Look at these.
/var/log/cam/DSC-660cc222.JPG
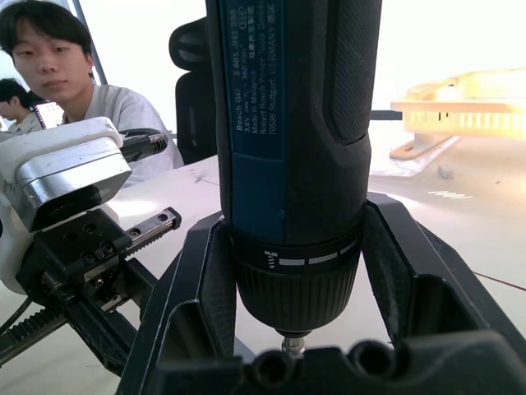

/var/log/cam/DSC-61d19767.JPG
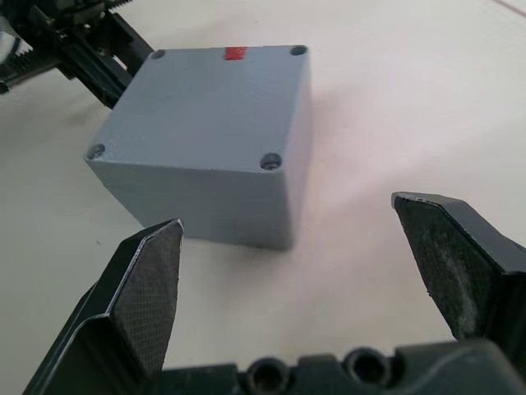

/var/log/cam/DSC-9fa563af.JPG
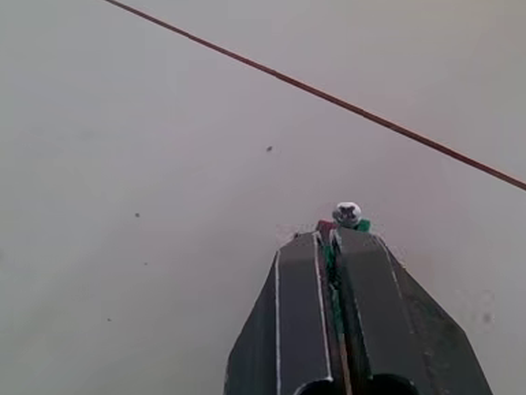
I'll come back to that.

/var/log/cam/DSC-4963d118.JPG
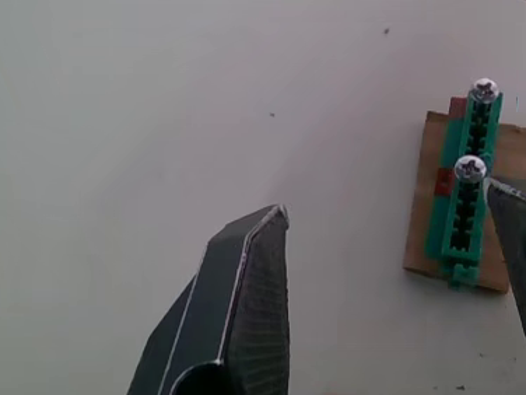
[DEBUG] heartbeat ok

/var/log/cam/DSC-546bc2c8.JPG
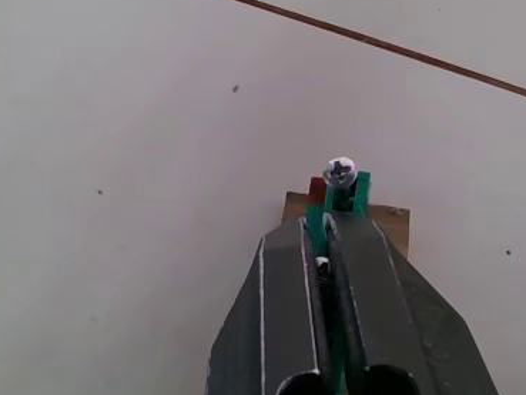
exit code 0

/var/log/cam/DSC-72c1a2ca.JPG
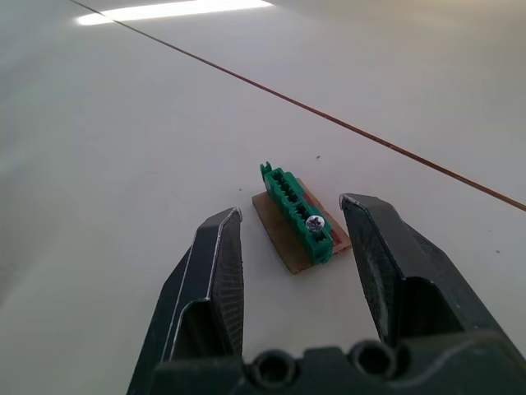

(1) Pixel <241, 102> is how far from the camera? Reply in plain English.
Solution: 0.190 m, roughly.
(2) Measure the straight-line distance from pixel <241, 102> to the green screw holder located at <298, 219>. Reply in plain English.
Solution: Roughly 0.103 m.
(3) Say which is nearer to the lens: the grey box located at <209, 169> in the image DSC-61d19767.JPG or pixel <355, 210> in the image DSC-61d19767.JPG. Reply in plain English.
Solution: The grey box located at <209, 169> in the image DSC-61d19767.JPG, by the look of it.
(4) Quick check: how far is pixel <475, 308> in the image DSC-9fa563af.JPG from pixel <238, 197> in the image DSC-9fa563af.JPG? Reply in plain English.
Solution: Around 0.062 m, point to point.
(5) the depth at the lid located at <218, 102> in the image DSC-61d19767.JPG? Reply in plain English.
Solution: Somewhere near 0.129 m.
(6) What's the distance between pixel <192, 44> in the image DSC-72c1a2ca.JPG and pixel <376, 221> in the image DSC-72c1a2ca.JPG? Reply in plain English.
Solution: They're about 0.219 m apart.
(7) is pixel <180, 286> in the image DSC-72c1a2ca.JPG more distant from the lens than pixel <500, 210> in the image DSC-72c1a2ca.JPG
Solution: No
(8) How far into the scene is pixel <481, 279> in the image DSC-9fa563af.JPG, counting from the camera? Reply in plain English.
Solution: About 0.123 m from the camera.
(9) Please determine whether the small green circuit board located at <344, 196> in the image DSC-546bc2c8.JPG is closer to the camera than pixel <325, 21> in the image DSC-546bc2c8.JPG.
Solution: Yes
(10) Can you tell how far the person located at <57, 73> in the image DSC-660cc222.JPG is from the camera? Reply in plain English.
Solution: Close to 0.812 m.
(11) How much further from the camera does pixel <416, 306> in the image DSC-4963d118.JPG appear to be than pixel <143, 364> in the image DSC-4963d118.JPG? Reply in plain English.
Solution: Estimated 0.053 m.
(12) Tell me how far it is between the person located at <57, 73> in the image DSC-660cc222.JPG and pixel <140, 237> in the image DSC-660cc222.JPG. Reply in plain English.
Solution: 0.868 m
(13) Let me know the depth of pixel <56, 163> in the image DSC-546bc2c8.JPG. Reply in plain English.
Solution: I'd estimate 0.125 m.
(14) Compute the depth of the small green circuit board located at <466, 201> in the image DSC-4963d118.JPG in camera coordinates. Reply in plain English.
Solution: The depth is 0.119 m.
